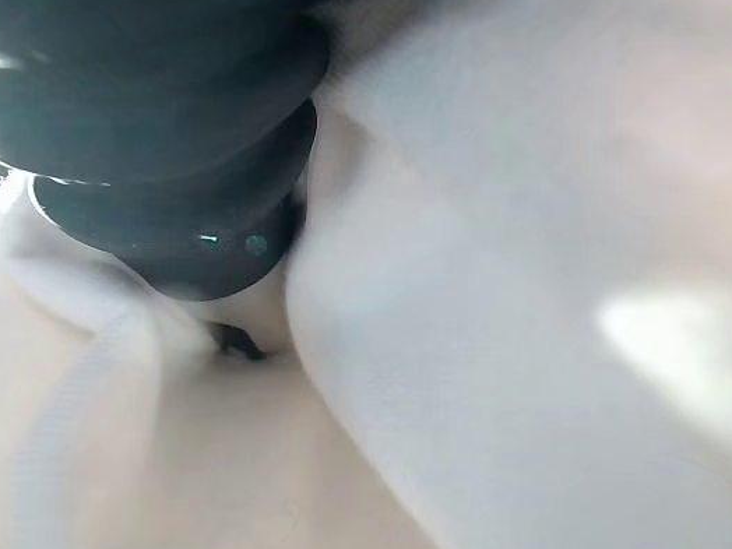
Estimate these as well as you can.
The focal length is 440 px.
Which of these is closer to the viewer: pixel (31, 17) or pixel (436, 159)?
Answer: Pixel (31, 17).
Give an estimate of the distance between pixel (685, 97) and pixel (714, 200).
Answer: 12 mm.
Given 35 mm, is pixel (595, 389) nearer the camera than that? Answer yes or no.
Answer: No.
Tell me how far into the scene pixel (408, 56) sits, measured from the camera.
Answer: 61 mm.
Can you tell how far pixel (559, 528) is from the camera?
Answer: 55 mm.
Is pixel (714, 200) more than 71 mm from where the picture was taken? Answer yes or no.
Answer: No.
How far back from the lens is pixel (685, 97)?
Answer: 50 mm.
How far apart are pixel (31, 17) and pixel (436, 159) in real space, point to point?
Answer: 47 mm.
